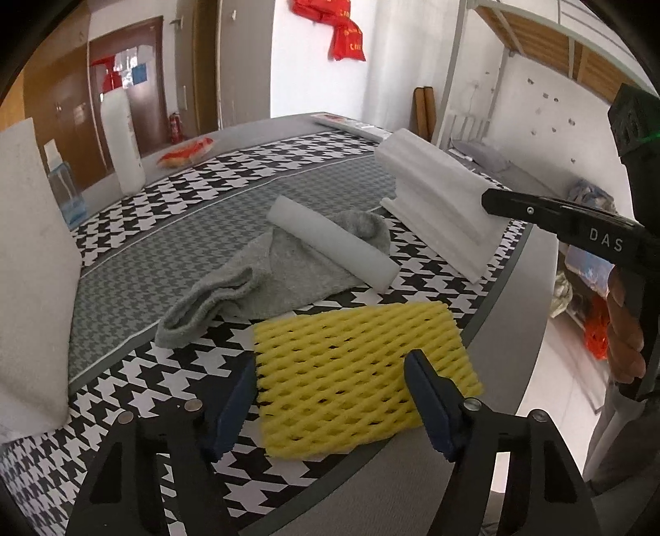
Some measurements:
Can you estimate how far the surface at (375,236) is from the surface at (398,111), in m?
2.093 m.

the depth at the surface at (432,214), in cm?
18.6 cm.

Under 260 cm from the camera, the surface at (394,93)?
Yes.

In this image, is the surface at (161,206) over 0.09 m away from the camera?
Yes.

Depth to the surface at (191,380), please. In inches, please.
4.4 in.

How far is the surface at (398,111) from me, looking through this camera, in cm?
165.0 cm.

